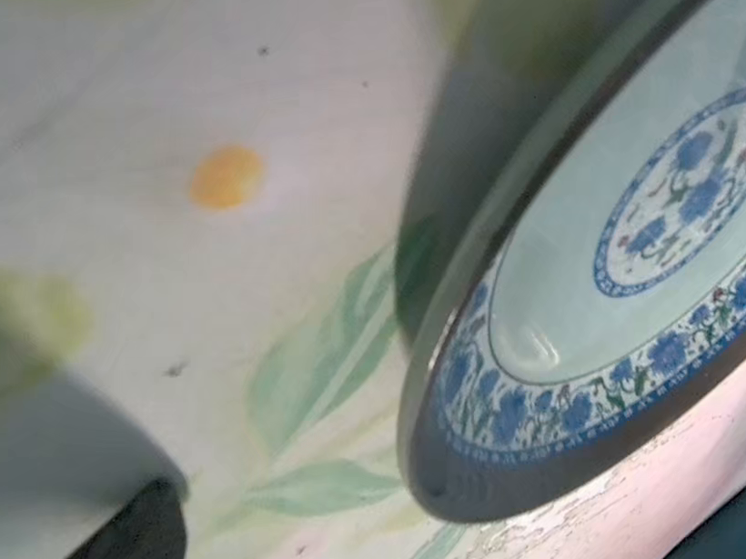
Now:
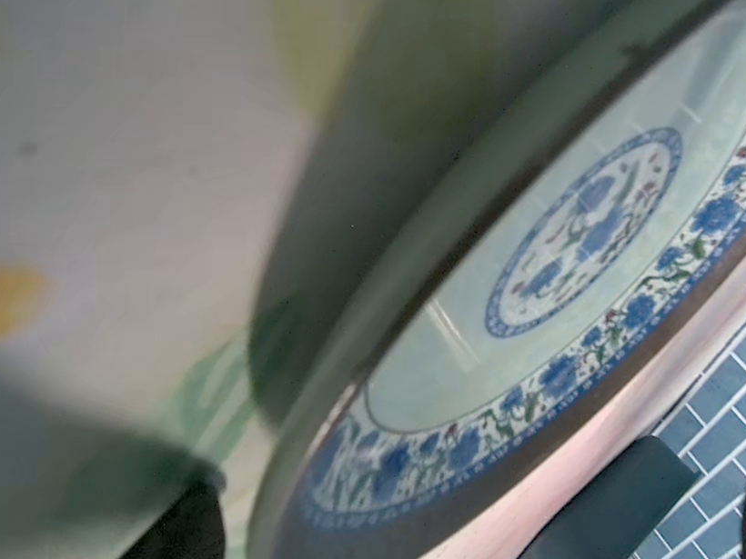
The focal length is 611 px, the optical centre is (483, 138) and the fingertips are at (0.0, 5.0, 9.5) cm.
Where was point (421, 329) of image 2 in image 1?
[530, 260]
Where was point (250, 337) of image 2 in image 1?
[397, 250]
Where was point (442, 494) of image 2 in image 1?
[557, 453]
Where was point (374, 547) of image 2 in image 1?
[501, 484]
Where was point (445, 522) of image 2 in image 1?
[562, 478]
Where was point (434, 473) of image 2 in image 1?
[548, 430]
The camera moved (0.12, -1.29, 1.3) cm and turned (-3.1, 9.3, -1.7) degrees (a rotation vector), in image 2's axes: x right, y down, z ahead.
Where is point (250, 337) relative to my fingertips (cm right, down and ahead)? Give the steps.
Match in image 1: (397, 250)
Lens distortion: small
Corrected for the turn = (397, 250) rotated by (3.1, -9.3, 1.7) degrees = (291, 215)
Parallax in y = 215 - 337 = -122 px
Pixels from centre = 215 - 138 = 77 px
Depth = (focal length * move down - pixels from centre * move ahead) / parallax = (611 * (-1.29) - 77 * 1.3) / (-122) = (-788.19 - 100.1) / (-122) = -888.29 / (-122) = 7.3 cm
Right of the camera ≈ -2.8 cm
Down from the camera ≈ 2.2 cm
From the fingertips = (right, down, depth) - fingertips = (-2.8, 2.2, 7.3) - (0.0, 5.0, 9.5) = (-2.8, -2.8, -2.2) cm
If I closed now, would that point be between the fingertips? no
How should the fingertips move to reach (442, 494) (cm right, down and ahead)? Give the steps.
Match in image 1: (557, 453)
Lens distortion: small
Corrected for the turn = (557, 453) rotated by (3.1, -9.3, 1.7) degrees = (448, 411)
Parallax in y = 411 - 494 = -83 px
Pixels from centre = 411 - 138 = 273 px
Depth = (focal length * move down - pixels from centre * move ahead) / parallax = (611 * (-1.29) - 273 * 1.3) / (-83) = (-788.19 - 354.9) / (-83) = -1143.09 / (-83) = 13.8 cm
Right of the camera ≈ -0.9 cm
Down from the camera ≈ 7.5 cm
From the fingertips = (right, down, depth) - fingertips = (-0.9, 7.5, 13.8) - (0.0, 5.0, 9.5) = (-0.9, 2.5, 4.3) cm
If I closed now, would that point be between the fingertips? no
